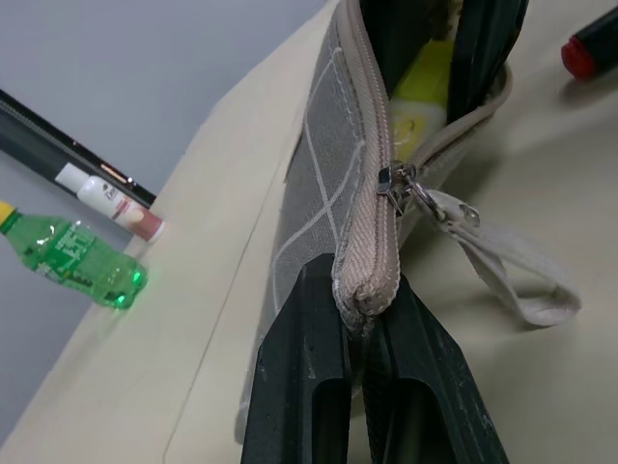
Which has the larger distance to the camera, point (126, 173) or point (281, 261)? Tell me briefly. The farther one is point (126, 173).
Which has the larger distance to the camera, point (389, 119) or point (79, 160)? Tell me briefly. The farther one is point (79, 160).
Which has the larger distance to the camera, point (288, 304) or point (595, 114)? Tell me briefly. The farther one is point (595, 114).
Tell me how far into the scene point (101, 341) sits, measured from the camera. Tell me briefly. 17.4 inches.
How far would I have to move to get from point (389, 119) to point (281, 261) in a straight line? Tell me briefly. Roughly 2.7 inches.
